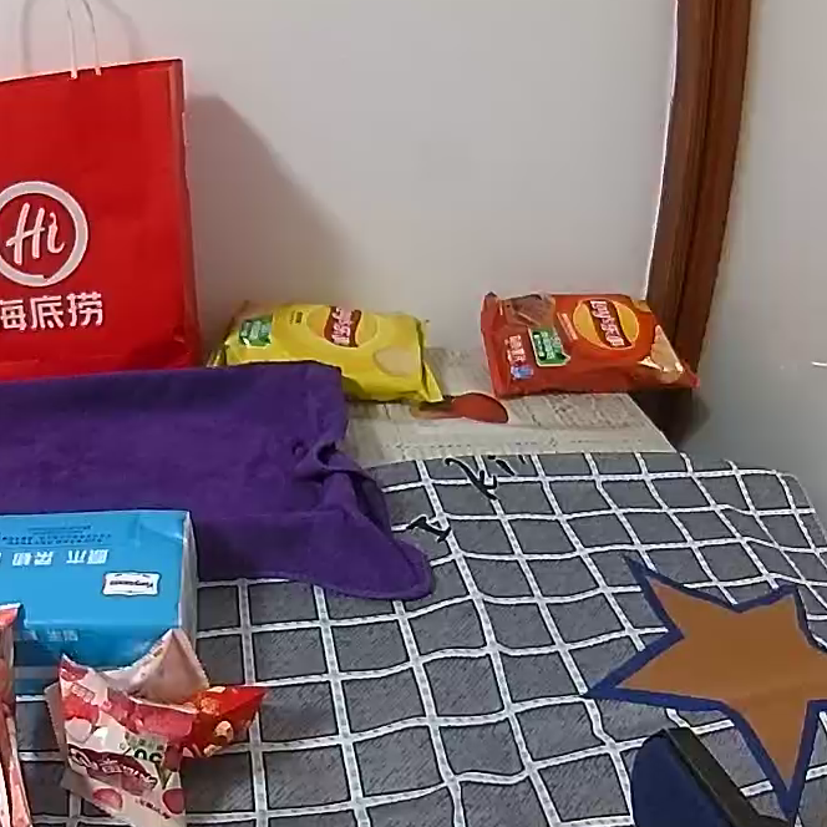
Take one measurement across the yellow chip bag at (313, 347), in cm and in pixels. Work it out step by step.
Physical span ~ 16.6 cm
Edge pixels: (227, 336), (426, 362)
Span in the image = sqrt((426 - 227)**2 + (362 - 336)**2) = 201 px
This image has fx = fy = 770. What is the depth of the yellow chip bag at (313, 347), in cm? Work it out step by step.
Distance from the camera = focal length * physical span / span in the image = 770 * 16.6 / 201 = 63.6 cm
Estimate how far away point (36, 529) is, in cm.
38.8
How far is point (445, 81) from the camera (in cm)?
59.6
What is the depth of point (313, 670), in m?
0.389
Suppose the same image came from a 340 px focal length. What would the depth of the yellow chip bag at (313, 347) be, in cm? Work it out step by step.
Distance from the camera = focal length * physical span / span in the image = 340 * 16.6 / 201 = 28.1 cm
